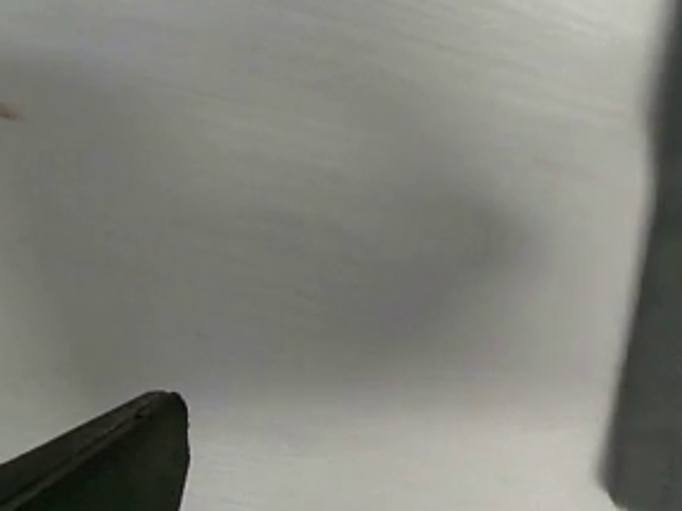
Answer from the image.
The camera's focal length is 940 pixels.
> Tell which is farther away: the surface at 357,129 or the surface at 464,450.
surface at 464,450
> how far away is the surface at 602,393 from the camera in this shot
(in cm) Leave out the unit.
22.9
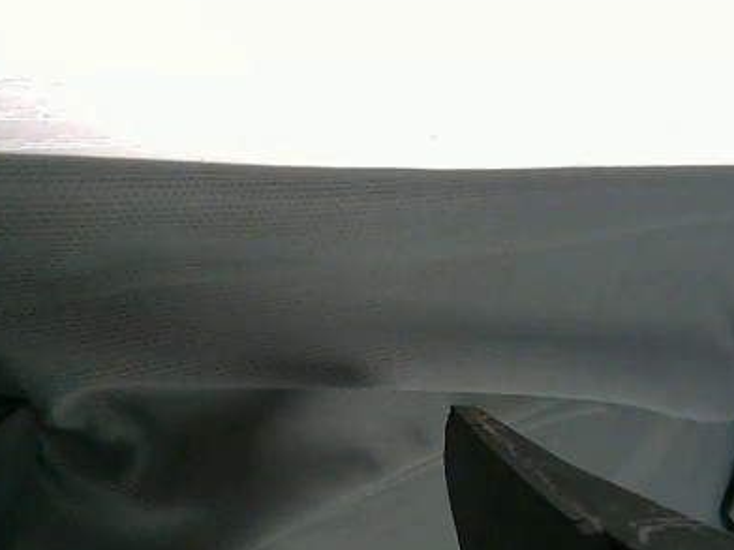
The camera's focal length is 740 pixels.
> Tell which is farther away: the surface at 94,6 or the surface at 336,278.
surface at 336,278
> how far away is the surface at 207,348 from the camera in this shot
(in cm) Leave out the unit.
16.1
